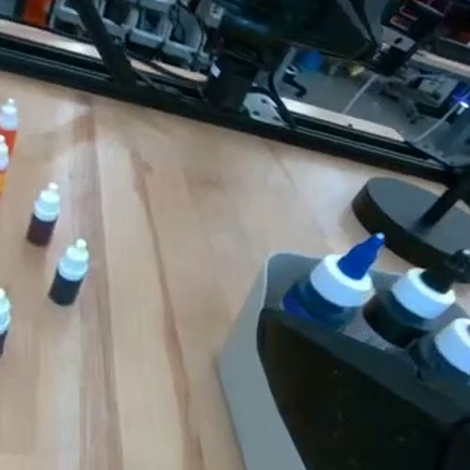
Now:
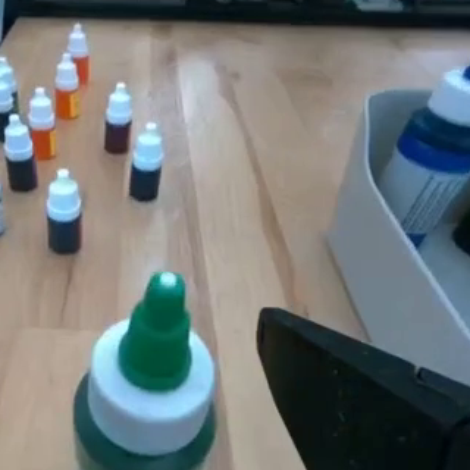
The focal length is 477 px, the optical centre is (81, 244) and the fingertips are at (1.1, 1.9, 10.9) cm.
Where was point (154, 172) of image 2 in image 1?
[77, 282]
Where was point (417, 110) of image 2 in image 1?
[302, 276]
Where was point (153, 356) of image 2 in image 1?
out of view
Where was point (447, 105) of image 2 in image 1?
[324, 285]
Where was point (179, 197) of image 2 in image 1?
[95, 303]
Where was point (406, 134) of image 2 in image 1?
[290, 292]
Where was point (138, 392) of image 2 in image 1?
out of view
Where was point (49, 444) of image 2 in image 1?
out of view
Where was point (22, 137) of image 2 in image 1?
out of view
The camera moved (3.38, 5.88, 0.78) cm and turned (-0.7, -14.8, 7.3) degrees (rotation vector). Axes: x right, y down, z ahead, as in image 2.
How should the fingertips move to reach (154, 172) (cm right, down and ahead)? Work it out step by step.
Same point in image 1: (77, 282)
Lens distortion: small
Without the rotation = (77, 282) rotated by (0.7, 14.8, -7.3) degrees = (207, 269)
Parallax in y = 269 − 172 = 97 px
Pixels from centre = 269 − 244 = 25 px
Depth = (focal length × move down − pixels from centre × move ahead) / parallax = (477 × 5.88 − 25 × 0.78) / 97 = (2804.76 − 19.5) / 97 = 2785.26 / 97 = 28.7 cm
Right of the camera = (x − centre x) × depth / focal length = (154 − 81) × 28.7 / 477 = 4.4 cm
Down from the camera = (y − centre y) × depth / focal length = (172 − 244) × 28.7 / 477 = -4.3 cm
From the fingertips = (right, down, depth) − fingertips = (4.4, -4.3, 28.7) − (1.1, 1.9, 10.9) = (3.3, -6.2, 17.8) cm
Would closing now pinch that exact spot? no
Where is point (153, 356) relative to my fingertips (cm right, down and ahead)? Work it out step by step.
Same point in image 1: out of view, so can't triangulate
Estimated depth ≈ 9.1 cm
Right of the camera = (x − centre x) × depth / focal length = (153 − 81) × 9.1 / 477 = 1.4 cm
Down from the camera = (y − centre y) × depth / focal length = (356 − 244) × 9.1 / 477 = 2.1 cm
From the fingertips = (right, down, depth) − fingertips = (1.4, 2.1, 9.1) − (1.1, 1.9, 10.9) = (0.3, 0.2, -1.8) cm
Would closing now pinch that exact spot? yes
